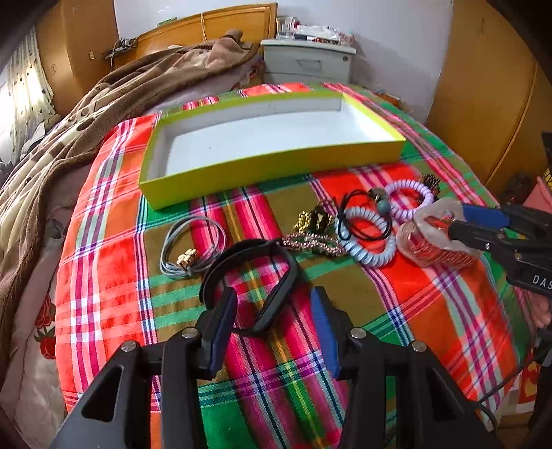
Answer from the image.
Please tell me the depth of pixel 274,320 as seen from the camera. 12.4 centimeters
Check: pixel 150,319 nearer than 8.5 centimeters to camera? No
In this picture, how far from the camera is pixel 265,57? 67.0 centimeters
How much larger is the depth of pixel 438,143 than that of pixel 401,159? 4.0 centimeters
